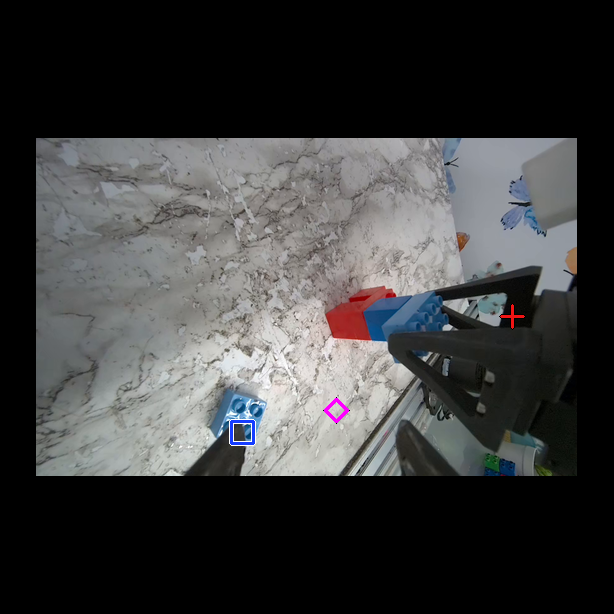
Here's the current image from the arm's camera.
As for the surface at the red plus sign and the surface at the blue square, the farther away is the surface at the red plus sign.
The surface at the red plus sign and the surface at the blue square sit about 17.7cm from each other.
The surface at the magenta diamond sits 26.3cm from the camera.
